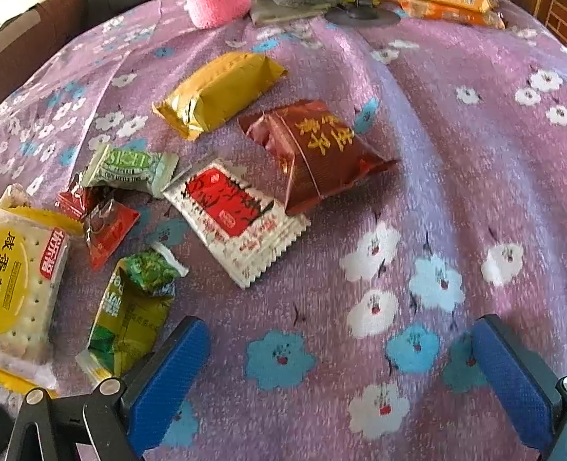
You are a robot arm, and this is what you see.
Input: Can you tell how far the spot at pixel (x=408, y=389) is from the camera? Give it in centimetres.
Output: Somewhere near 8.9 centimetres.
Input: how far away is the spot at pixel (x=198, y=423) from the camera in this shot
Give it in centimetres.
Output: 10.0 centimetres, roughly.
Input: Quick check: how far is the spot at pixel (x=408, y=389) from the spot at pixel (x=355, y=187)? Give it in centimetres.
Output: They're about 9.0 centimetres apart.
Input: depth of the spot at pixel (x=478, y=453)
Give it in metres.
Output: Depth: 0.072 metres.
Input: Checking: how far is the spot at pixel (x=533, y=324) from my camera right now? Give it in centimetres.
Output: Estimated at 8.8 centimetres.
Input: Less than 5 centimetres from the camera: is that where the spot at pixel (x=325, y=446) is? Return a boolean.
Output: false
